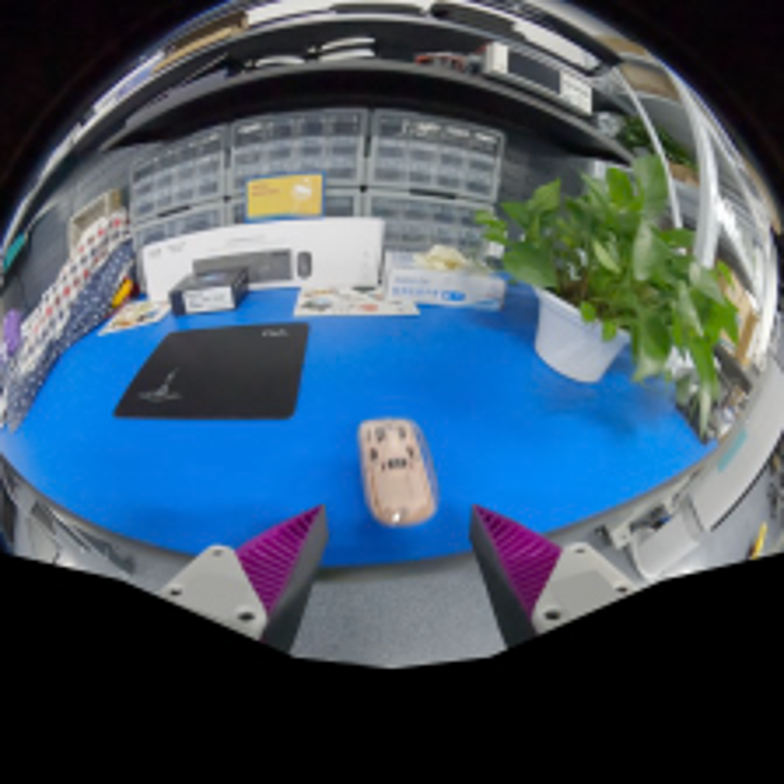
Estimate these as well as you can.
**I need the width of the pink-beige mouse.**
Something like 5.7 centimetres.

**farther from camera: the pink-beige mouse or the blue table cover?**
Farther: the blue table cover

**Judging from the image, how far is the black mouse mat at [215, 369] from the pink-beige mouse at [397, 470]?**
It comes to 27.3 centimetres.

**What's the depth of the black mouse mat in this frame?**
Around 34.8 centimetres.

